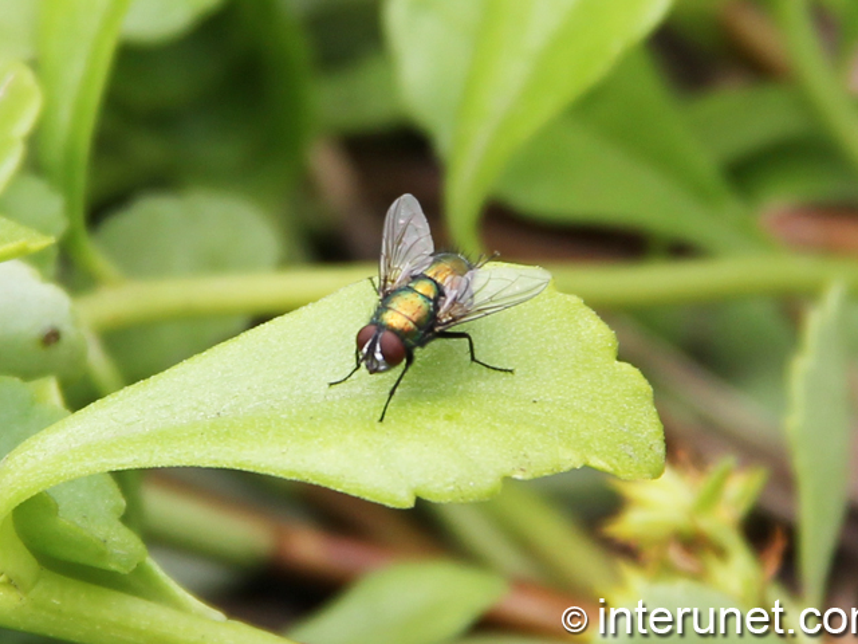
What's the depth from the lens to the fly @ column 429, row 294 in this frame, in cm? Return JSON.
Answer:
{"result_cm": 7.5}
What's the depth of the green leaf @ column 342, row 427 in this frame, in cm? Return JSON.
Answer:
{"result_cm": 5.8}
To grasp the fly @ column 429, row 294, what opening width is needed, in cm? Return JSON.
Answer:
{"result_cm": 0.9}
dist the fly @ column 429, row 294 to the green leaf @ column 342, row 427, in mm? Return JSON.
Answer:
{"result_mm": 18}
